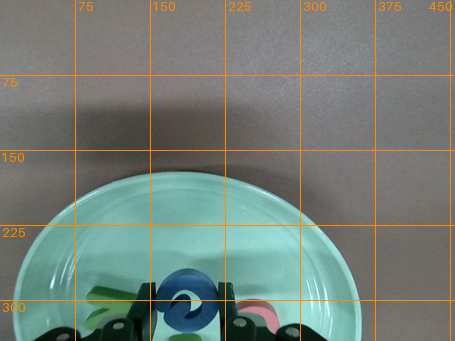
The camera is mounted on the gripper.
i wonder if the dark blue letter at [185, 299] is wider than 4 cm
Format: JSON {"result": false}
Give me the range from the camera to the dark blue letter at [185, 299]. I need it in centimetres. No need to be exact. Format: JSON {"result_cm": 15}
